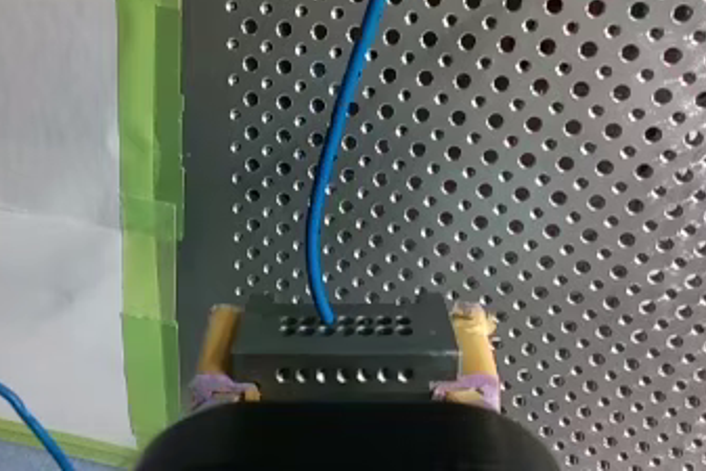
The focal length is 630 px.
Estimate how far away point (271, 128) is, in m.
0.366
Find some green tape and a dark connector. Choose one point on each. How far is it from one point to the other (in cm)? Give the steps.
Green tape: at (149, 178), depth ≈ 39.8 cm
Dark connector: at (334, 371), depth ≈ 9.3 cm
Offset across the image ≈ 13.2 cm
Depth offset = 39.8 - 9.3 = 30.5 cm
Straight-line distance = √(offset across the image² + depth offset²) = √(13.2² + 30.5²) = 33.2 cm
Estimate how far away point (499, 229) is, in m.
0.362
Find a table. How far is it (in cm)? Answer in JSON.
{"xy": [541, 229], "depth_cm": 35.7}
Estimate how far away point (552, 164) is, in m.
0.340
